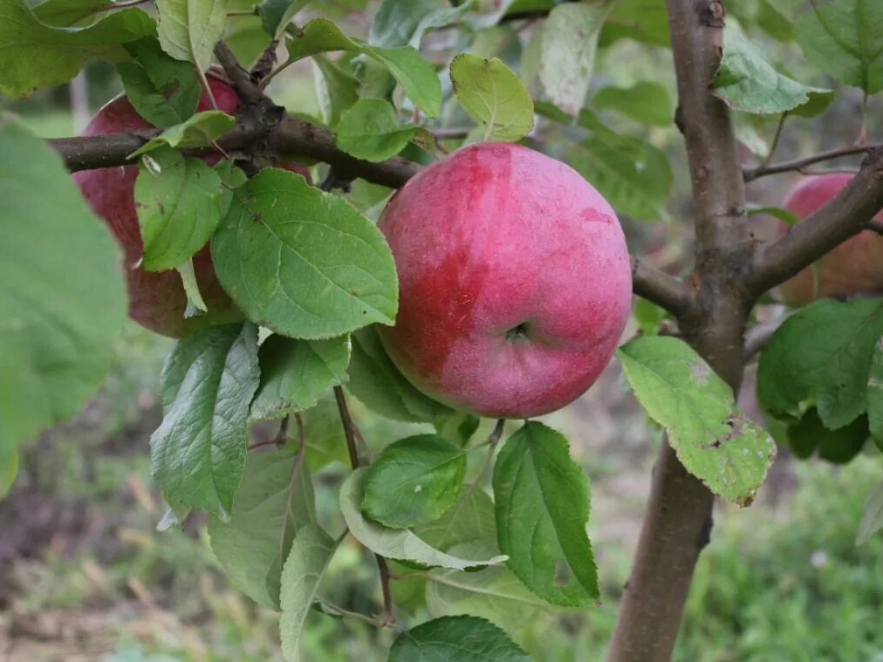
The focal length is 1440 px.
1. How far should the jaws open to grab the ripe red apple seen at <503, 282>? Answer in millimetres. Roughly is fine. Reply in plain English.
It measures about 84 mm.
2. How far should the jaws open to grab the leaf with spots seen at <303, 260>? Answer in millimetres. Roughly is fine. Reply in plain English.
It measures about 42 mm.
